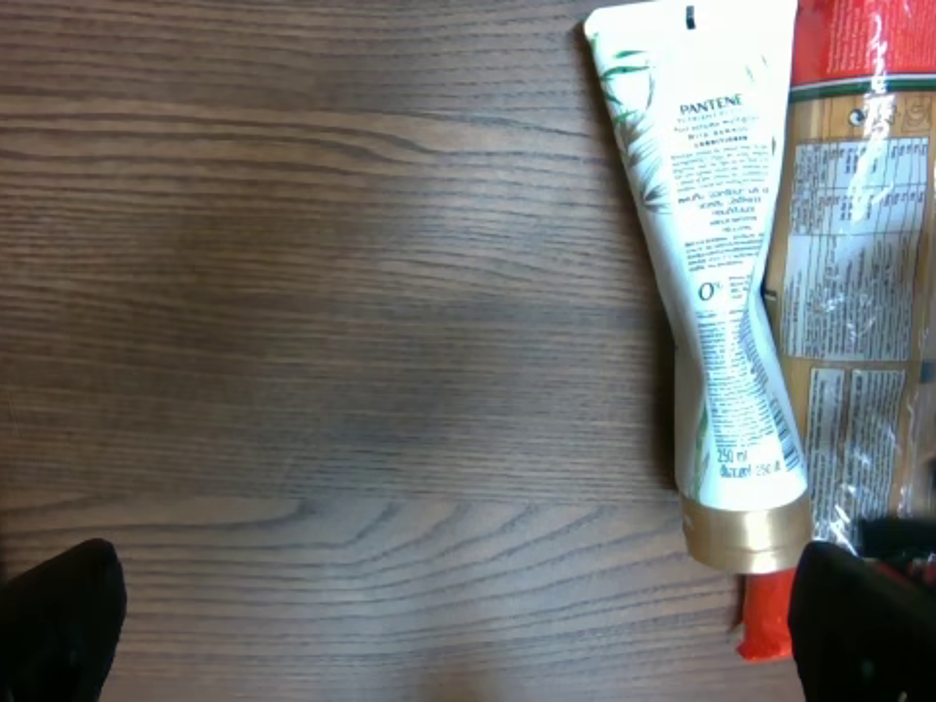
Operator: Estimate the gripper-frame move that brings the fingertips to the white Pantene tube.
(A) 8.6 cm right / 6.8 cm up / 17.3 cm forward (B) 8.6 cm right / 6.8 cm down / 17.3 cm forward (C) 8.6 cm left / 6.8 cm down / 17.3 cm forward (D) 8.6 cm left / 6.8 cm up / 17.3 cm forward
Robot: A
